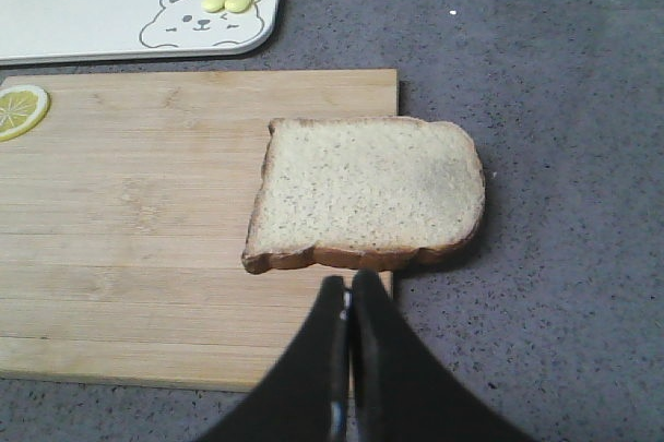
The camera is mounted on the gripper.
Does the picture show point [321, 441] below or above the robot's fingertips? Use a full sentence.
Point [321, 441] appears below the robot's fingertips in the picture.

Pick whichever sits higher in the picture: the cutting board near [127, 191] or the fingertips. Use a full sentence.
The cutting board near [127, 191] is higher in the picture.

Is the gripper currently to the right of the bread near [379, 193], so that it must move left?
No

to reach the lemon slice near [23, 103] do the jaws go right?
No

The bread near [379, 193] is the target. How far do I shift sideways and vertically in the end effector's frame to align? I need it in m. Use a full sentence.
To center the bread near [379, 193] on the tool axis, the gripper moves 0.016 meters to the right and 0.057 meters down.

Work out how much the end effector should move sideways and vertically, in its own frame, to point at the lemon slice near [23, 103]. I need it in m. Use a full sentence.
In the gripper's frame, pointing the fingers straight at the lemon slice near [23, 103] calls for a shift of 0.254 meters to the left and 0.029 meters down.

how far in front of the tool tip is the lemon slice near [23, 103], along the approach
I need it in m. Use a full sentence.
Along the gripper's pointing direction, the lemon slice near [23, 103] lies ahead of the fingertips by 0.309 meters.

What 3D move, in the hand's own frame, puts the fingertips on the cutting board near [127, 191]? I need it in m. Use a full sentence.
The TCP reaches the cutting board near [127, 191] after a tool-frame translation of 0.151 meters to the left, 0.071 meters down and 0.233 meters forward.

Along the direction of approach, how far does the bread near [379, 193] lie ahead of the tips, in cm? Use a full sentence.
Moving straight along its axis, the tool tip reaches the level of the bread near [379, 193] after 19.8 centimeters.

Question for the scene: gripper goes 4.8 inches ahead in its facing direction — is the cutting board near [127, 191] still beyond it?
Yes

